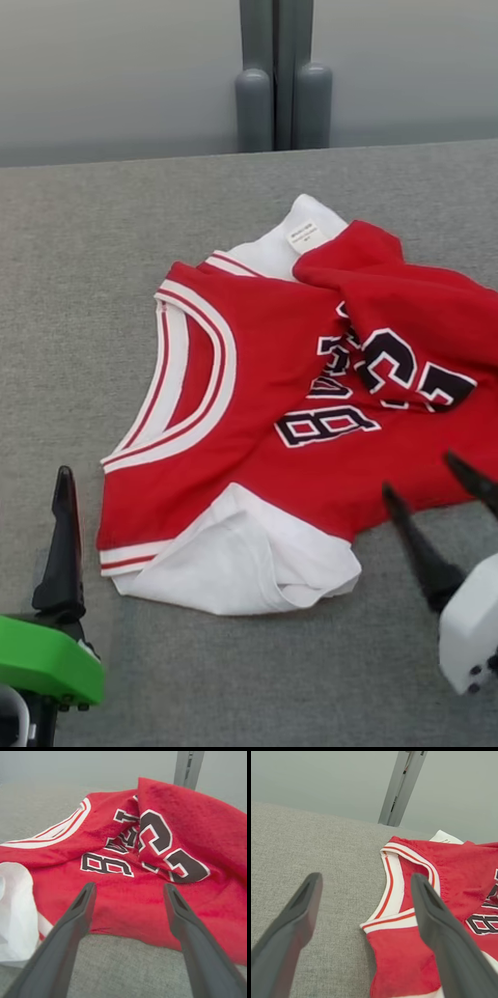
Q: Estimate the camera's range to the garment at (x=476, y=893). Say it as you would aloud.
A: twenty-five centimetres
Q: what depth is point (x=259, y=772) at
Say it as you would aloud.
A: fifty-seven centimetres
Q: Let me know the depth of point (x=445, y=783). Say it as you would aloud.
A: sixty-eight centimetres
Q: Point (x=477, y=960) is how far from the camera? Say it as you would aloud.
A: seven centimetres
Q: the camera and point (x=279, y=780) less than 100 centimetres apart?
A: yes
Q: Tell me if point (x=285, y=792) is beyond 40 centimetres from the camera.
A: yes
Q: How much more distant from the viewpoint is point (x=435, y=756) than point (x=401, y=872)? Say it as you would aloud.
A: thirty-four centimetres
